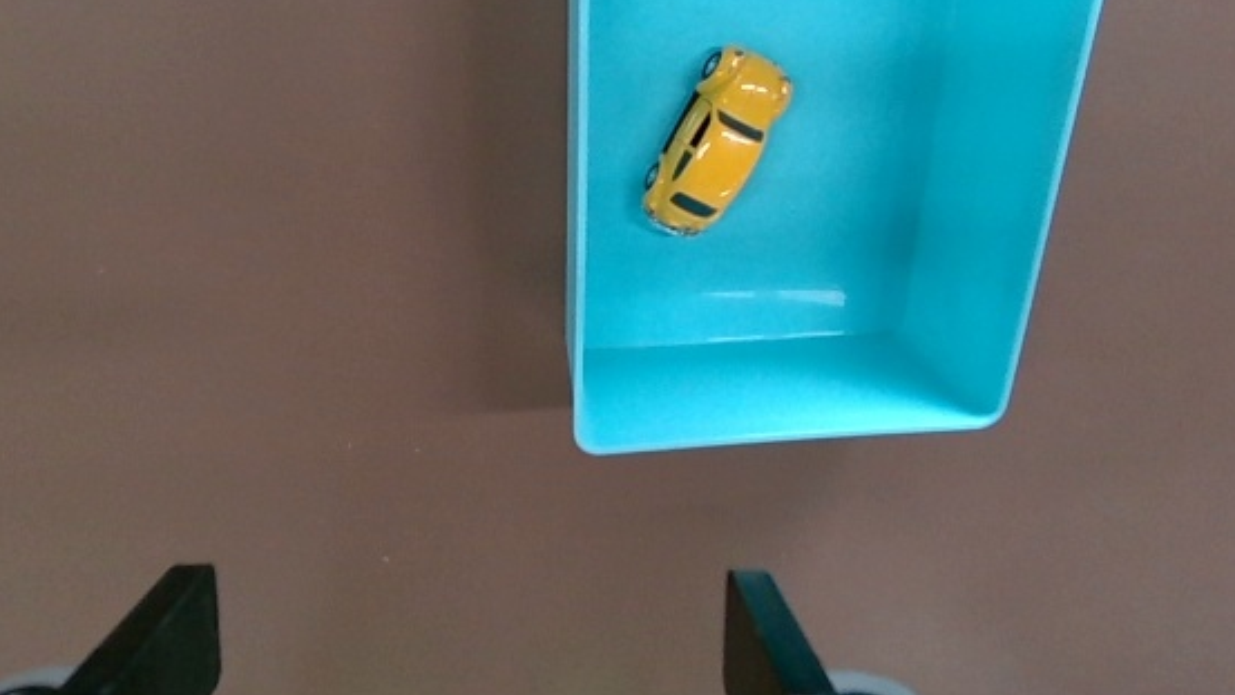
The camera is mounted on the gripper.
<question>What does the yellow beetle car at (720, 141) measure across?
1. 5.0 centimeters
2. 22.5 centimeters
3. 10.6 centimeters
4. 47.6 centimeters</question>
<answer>1.</answer>
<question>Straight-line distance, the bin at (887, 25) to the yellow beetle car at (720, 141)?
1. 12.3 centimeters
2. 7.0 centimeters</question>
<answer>1.</answer>
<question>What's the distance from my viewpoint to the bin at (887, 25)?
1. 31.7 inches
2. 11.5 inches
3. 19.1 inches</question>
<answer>3.</answer>
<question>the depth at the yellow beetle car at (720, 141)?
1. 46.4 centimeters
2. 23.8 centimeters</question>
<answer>1.</answer>
